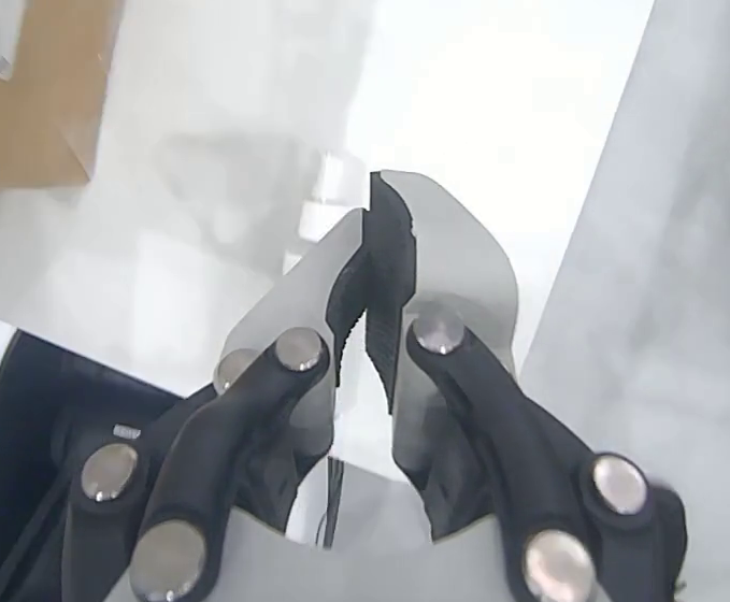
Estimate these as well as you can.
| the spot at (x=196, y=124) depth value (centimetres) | 28.2 |
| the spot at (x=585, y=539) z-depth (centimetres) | 6.6 |
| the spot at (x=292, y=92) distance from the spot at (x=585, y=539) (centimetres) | 25.6 |
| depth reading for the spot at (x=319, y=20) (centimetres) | 25.7 |
